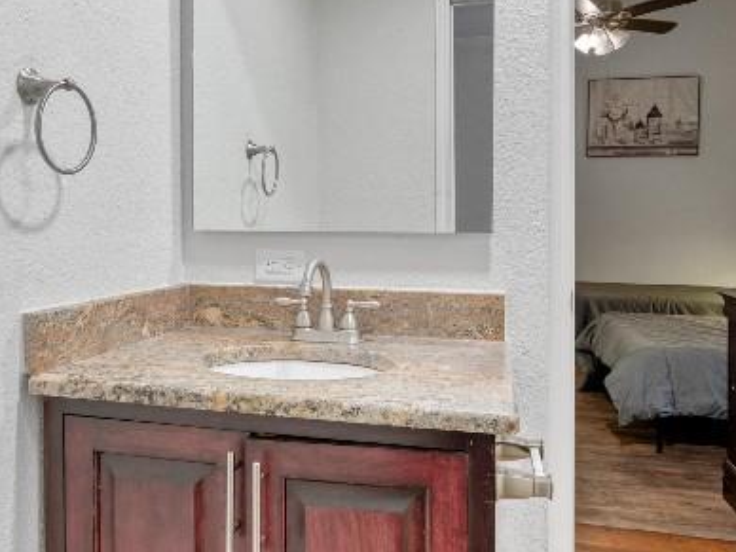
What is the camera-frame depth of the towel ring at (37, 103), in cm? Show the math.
Edge pixels: (31, 70), (69, 177)
True size parallel to the image plane ≈ 19.8 cm
Size in the image = √((69 − 31)² + (177 − 70)²) = 114 px
Focal length ≈ 800 px
Distance = focal length × true size ÷ size in the image = 800 × 19.8 ÷ 114 = 138.9 cm
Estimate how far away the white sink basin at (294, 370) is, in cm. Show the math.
Edge pixels: (213, 371), (375, 371)
True size parallel to the image plane ≈ 36.3 cm
Size in the image = 375 − 213 = 162 px
Distance = focal length × true size ÷ size in the image = 800 × 36.3 ÷ 162 = 179.3 cm
